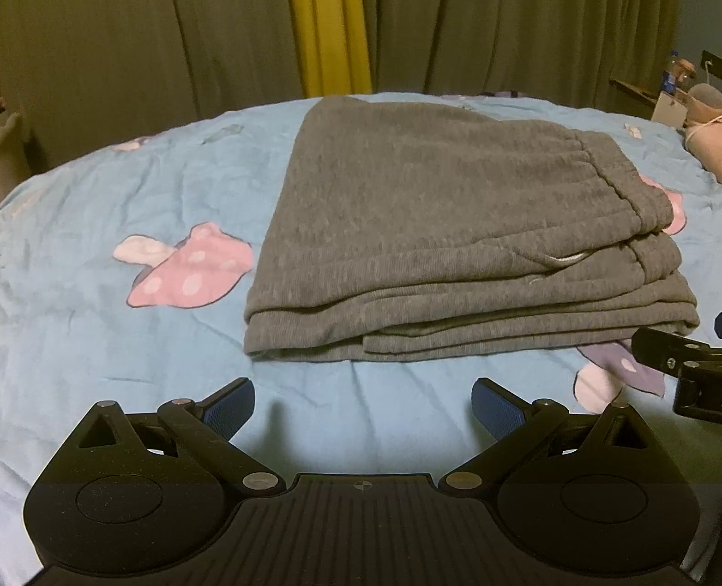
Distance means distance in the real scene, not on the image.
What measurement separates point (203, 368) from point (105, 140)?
1.439 m

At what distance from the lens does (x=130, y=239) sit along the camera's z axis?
0.283 m

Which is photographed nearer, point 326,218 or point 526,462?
point 526,462

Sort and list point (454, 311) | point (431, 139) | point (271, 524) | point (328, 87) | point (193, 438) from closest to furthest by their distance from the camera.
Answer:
point (271, 524), point (193, 438), point (454, 311), point (431, 139), point (328, 87)

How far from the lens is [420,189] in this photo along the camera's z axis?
265mm

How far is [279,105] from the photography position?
488 mm

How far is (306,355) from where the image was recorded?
19.8cm

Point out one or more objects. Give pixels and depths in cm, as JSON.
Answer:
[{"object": "grey pants", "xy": [444, 224], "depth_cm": 22.0}, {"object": "yellow strip", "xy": [331, 44], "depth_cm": 90.7}, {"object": "bed", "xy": [130, 362], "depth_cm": 19.5}, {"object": "pale drawstring", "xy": [566, 259], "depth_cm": 18.3}]

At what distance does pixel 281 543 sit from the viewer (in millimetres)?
44

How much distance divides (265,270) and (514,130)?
25.2 centimetres

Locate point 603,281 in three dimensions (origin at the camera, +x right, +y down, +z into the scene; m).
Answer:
(0.154, -0.008, 0.182)

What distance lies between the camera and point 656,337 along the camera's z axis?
121 millimetres

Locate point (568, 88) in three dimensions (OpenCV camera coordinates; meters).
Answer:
(0.833, -0.833, 1.034)

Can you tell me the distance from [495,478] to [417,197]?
0.751ft

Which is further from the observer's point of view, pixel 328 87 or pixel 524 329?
pixel 328 87

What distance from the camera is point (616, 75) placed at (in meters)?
0.936

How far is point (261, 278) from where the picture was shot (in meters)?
0.208

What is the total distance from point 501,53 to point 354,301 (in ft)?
4.268
